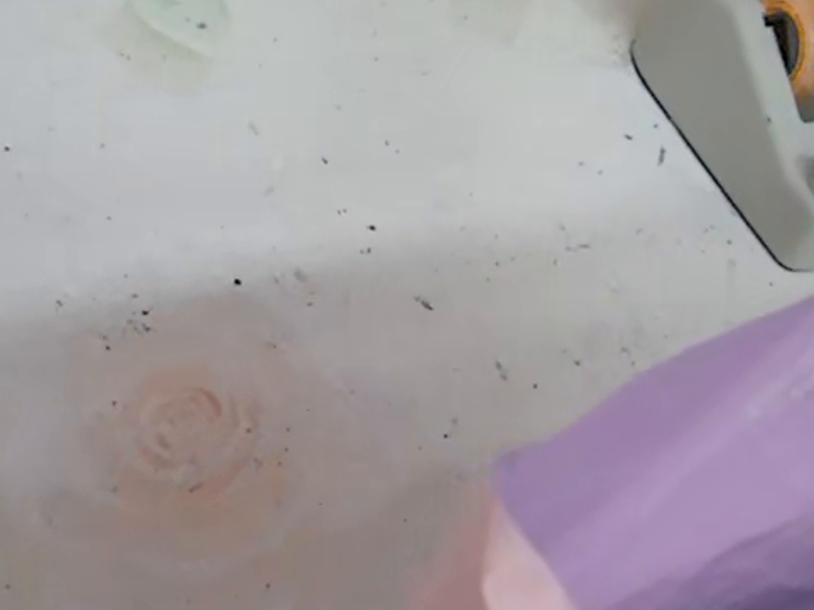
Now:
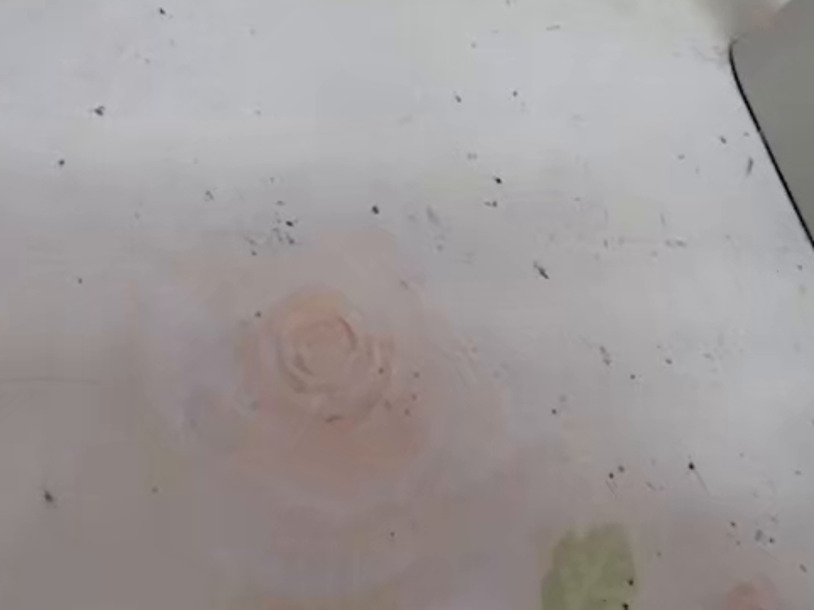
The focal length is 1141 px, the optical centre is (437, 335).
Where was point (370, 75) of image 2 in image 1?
[227, 159]
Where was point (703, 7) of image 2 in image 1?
[598, 16]
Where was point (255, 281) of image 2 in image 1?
[110, 373]
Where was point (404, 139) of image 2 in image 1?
[266, 211]
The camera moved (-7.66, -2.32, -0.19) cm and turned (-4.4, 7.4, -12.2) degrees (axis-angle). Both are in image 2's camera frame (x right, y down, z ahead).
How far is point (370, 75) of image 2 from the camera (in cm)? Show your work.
Same point in image 1: (227, 159)
Lens distortion: small, but non-square pixels can throw off triangulation
Depth ≈ 34.9 cm
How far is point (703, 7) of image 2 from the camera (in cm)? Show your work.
Same point in image 1: (598, 16)
Lens distortion: small, but non-square pixels can throw off triangulation
Depth ≈ 47.9 cm
